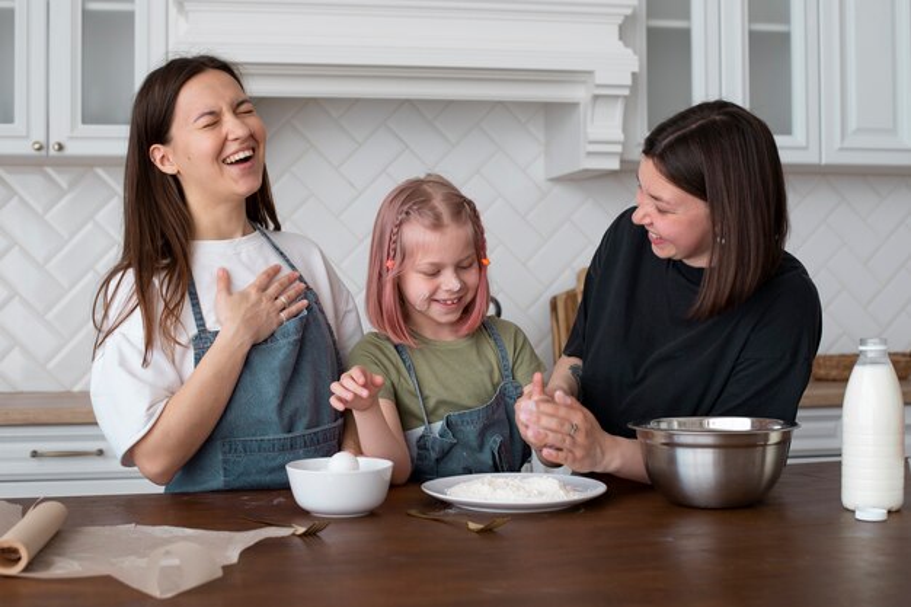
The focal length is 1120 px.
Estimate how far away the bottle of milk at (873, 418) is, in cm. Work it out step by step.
Edges: (873, 337), (873, 520)
Real span ≈ 23.2 cm
Apparent span = 520 - 337 = 183 px
Depth = focal length * real span / apparent span = 1120 * 23.2 / 183 = 142.0 cm
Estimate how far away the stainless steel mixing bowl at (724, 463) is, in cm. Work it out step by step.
Edges: (633, 428), (796, 425)
Real span ≈ 21.1 cm
Apparent span = sqrt((796 - 633)^2 + (428 - 425)^2) = 163 px
Depth = focal length * real span / apparent span = 1120 * 21.1 / 163 = 145.0 cm
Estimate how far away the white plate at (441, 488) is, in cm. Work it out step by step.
Edges: (422, 491), (606, 491)
Real span ≈ 23.6 cm
Apparent span = 606 - 422 = 184 px
Depth = focal length * real span / apparent span = 1120 * 23.6 / 184 = 143.7 cm
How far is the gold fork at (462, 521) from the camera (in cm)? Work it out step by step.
Edges: (406, 513), (504, 523)
Real span ≈ 11.8 cm
Apparent span = sqrt((504 - 406)^2 + (523 - 513)^2) = 99 px
Depth = focal length * real span / apparent span = 1120 * 11.8 / 99 = 133.5 cm
